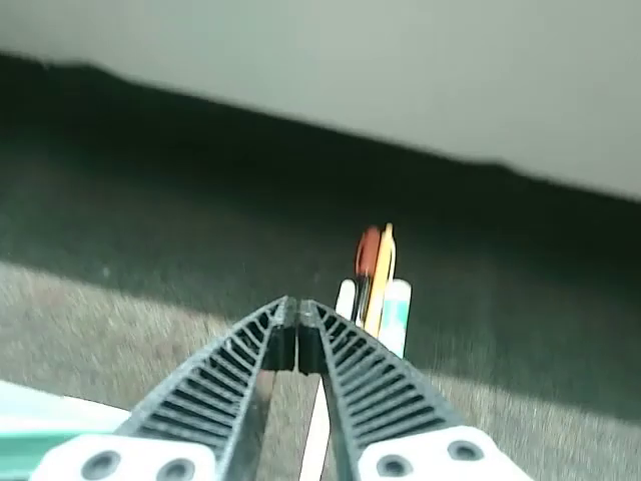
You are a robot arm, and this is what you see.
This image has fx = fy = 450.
is pixel x=205, y=433 behind pixel x=400, y=207 depth-wise
Reply YES or NO.
NO

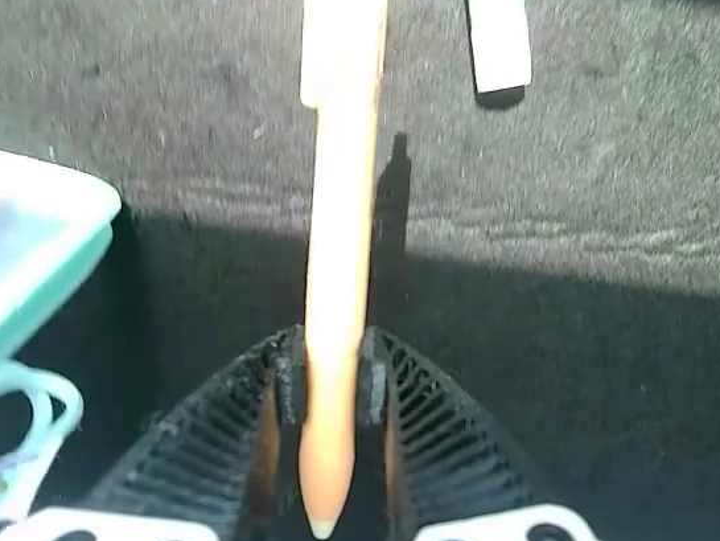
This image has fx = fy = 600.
is pixel x=686, y=54 behind pixel x=683, y=476 depth-wise
Reply YES or NO.
NO

